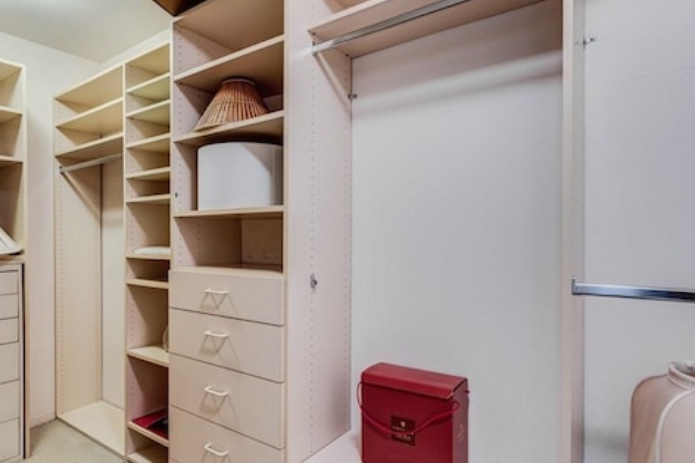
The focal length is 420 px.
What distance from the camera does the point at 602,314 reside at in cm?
133

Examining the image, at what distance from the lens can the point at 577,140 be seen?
1217mm

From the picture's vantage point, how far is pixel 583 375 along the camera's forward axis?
4.40 ft

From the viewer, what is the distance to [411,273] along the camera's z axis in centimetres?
170

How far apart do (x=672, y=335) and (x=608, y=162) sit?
1.64ft

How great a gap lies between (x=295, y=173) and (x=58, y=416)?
261 cm

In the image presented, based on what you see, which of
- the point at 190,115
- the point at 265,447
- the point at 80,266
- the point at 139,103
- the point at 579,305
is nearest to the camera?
the point at 579,305

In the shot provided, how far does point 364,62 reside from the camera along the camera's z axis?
180 cm

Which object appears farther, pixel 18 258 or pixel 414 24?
pixel 18 258

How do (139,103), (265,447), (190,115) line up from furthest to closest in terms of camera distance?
(139,103) → (190,115) → (265,447)

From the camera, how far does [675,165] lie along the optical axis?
4.11 ft

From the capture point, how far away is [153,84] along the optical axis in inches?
84.8

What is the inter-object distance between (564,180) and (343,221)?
863 millimetres

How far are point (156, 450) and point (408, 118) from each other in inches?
88.0

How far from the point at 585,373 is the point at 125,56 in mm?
3153

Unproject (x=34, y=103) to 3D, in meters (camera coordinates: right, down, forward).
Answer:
(-2.09, -0.85, 2.61)

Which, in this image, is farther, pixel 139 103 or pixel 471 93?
pixel 139 103

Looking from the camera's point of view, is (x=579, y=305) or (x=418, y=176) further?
(x=418, y=176)

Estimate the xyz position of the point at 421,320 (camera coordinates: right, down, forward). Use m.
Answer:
(0.28, 0.34, 1.67)

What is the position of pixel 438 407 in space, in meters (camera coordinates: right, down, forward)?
(0.28, 0.57, 1.41)

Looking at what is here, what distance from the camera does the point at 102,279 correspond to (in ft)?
9.54

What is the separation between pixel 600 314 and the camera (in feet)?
4.38

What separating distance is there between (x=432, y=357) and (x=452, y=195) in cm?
61
